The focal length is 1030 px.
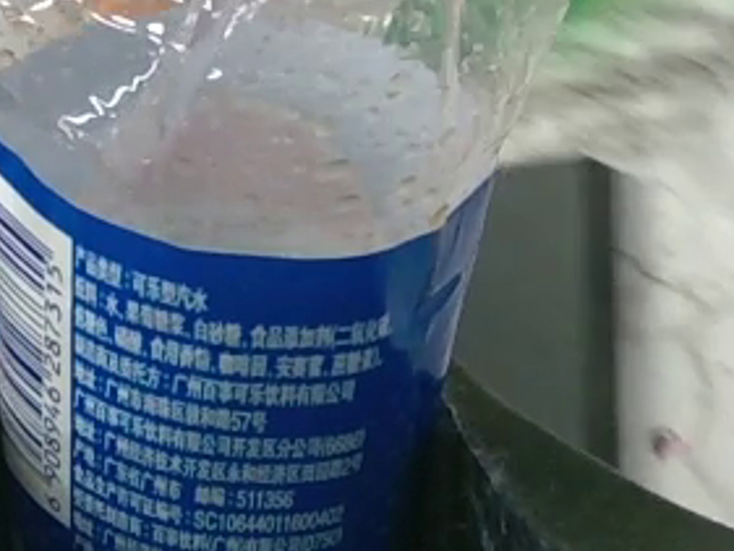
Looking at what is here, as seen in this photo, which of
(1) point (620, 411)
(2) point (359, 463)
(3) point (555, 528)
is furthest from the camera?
(1) point (620, 411)

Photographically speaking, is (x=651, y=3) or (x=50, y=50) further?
(x=651, y=3)

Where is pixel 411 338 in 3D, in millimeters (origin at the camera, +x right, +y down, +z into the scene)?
(4, 6, 94)

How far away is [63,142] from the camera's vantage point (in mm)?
81

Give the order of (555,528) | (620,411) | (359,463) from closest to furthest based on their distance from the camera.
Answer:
(555,528), (359,463), (620,411)

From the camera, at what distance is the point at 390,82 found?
0.08m

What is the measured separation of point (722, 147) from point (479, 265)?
8.5 centimetres

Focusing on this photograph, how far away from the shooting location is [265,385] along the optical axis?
0.09 m

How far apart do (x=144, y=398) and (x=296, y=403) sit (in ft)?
0.04

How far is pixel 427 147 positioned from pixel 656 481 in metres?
0.27

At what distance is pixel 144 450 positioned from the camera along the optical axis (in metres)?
0.09

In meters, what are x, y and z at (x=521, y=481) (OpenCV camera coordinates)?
(0.013, 0.017, 0.087)

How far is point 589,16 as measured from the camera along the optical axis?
14.35 inches

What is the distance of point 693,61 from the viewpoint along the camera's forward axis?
13.40 inches

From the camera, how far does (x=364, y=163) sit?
8.4cm

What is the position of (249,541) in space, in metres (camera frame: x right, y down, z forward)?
(-0.011, 0.024, 0.094)

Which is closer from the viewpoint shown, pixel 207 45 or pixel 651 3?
pixel 207 45

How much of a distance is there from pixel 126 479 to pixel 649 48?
0.982 ft

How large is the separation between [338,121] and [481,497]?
0.03m

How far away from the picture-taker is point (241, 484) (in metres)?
0.09

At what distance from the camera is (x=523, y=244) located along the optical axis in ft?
1.12
